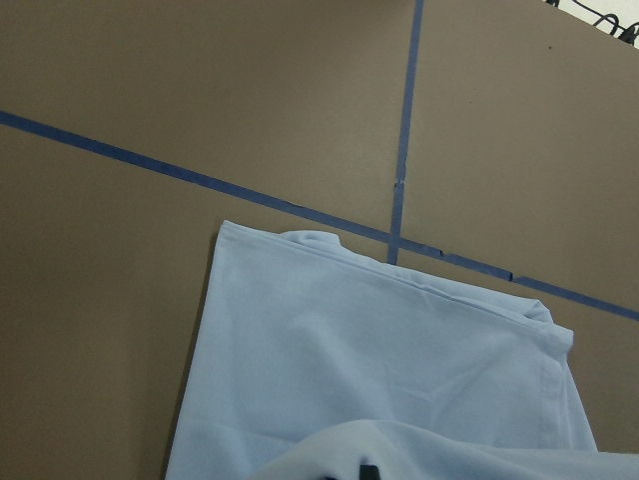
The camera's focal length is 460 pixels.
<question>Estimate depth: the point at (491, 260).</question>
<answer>44.4 centimetres.</answer>
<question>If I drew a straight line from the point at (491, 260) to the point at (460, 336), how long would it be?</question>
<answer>8.6 centimetres.</answer>
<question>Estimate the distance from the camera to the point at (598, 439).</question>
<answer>41.9 centimetres.</answer>
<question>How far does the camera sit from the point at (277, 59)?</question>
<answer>43.9 centimetres.</answer>
